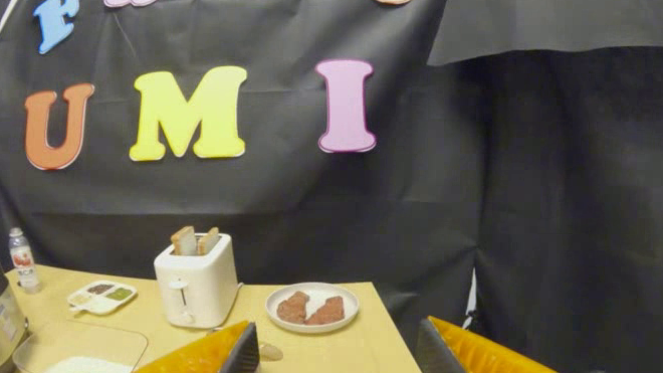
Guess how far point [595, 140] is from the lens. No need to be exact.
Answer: The distance between the lens and point [595, 140] is 52cm.
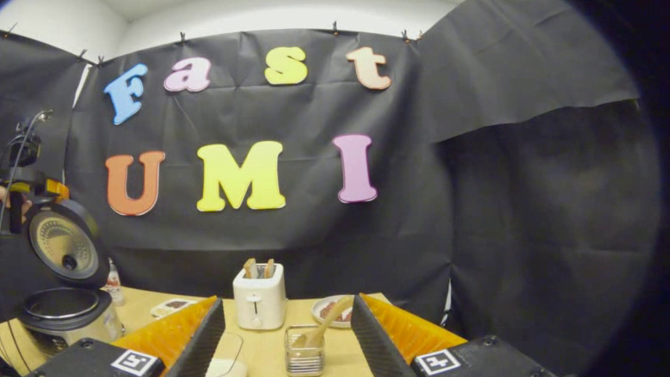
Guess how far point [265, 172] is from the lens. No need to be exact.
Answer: The distance between the lens and point [265, 172] is 98cm.
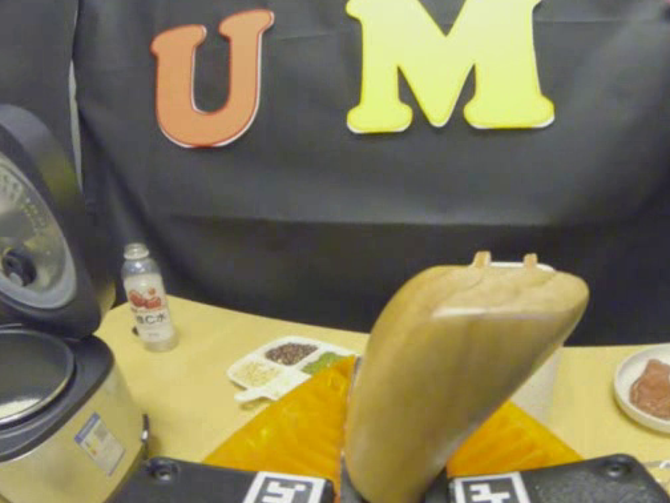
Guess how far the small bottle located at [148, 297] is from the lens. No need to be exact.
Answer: The distance between the lens and the small bottle located at [148, 297] is 62cm.
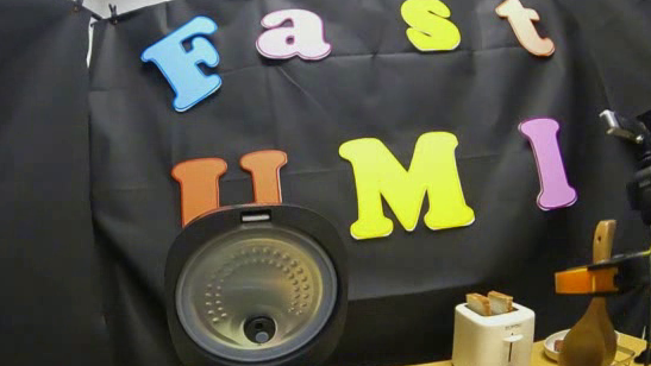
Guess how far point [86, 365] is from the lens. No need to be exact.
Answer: The distance between the lens and point [86, 365] is 75cm.
